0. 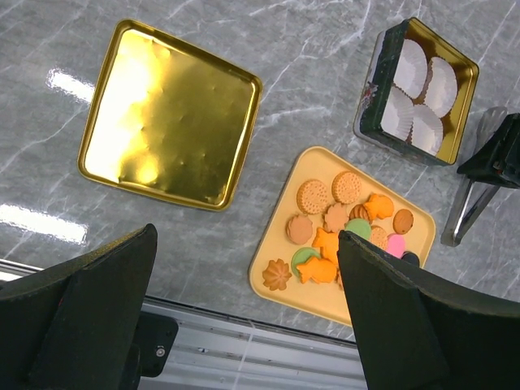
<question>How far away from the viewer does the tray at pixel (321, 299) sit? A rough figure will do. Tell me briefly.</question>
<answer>Close to 47 cm.</answer>
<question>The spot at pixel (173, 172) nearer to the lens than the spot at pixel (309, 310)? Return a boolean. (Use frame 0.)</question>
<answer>True</answer>
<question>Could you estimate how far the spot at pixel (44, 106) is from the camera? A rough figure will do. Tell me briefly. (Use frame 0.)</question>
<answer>Depth: 32 cm.</answer>
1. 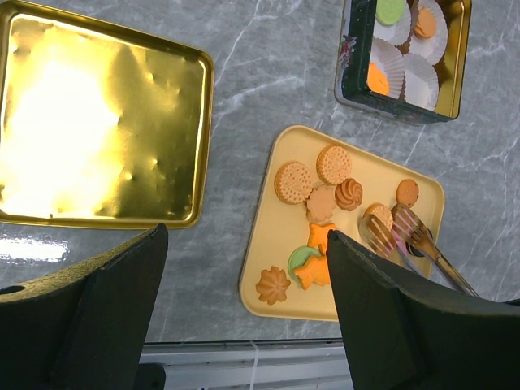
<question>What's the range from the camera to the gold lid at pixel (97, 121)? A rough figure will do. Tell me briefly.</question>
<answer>Maybe 28 cm.</answer>
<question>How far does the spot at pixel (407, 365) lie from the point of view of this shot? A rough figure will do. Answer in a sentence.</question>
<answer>It's roughly 7 cm from the lens.</answer>
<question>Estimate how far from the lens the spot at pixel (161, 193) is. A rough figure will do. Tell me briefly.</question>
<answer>Looks like 31 cm.</answer>
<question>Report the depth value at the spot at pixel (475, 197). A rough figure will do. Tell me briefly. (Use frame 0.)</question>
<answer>About 60 cm.</answer>
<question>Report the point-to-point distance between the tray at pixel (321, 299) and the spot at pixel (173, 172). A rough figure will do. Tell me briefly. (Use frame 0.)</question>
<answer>About 28 cm apart.</answer>
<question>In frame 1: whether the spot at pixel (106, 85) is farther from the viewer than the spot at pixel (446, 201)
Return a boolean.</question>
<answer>False</answer>
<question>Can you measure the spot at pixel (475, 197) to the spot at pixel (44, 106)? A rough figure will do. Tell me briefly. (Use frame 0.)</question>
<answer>Approximately 69 cm.</answer>
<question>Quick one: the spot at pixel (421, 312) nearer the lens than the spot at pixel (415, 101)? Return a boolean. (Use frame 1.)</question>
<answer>True</answer>
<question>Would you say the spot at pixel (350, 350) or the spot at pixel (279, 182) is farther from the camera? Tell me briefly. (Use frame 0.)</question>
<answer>Farther: the spot at pixel (350, 350)</answer>
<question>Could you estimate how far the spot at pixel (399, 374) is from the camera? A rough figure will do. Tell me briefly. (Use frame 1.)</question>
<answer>Looks like 7 cm.</answer>
